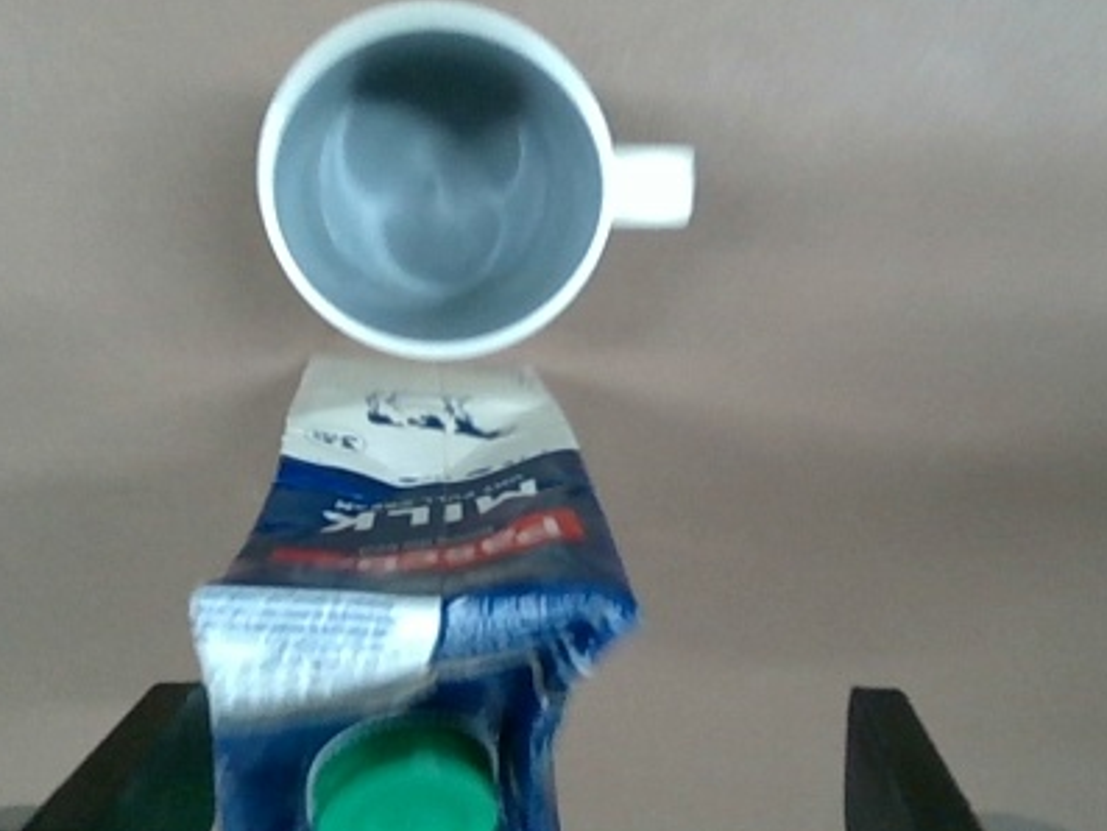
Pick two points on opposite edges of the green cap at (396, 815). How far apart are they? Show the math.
Actual span ≈ 2.6 cm
Opposite edges: (313, 815), (497, 815)
Span in pixels = 497 - 313 = 184 px
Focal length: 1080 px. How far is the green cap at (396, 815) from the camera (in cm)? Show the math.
Depth = focal length * actual span / span in pixels = 1080 * 2.6 / 184 = 15.3 cm
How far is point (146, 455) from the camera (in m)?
0.340
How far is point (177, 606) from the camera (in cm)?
34.9
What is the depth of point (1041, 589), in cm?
39.3
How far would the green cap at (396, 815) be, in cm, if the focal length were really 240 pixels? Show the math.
Depth = focal length * actual span / span in pixels = 240 * 2.6 / 184 = 3.4 cm
